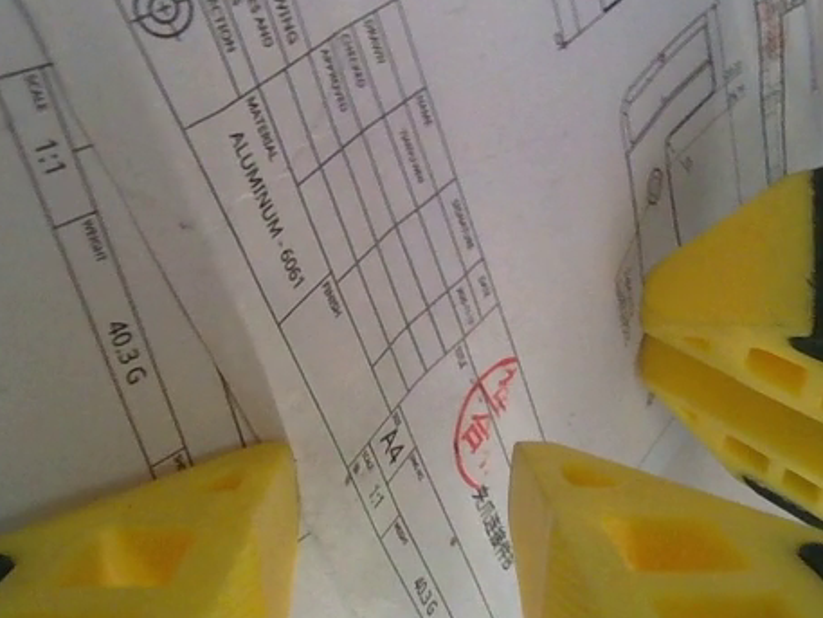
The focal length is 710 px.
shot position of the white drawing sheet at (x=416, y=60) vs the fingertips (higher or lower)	higher
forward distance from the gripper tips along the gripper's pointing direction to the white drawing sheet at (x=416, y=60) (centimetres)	4
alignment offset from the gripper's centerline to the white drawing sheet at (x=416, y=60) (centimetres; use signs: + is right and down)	[0, -5]
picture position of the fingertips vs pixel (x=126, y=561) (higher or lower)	higher
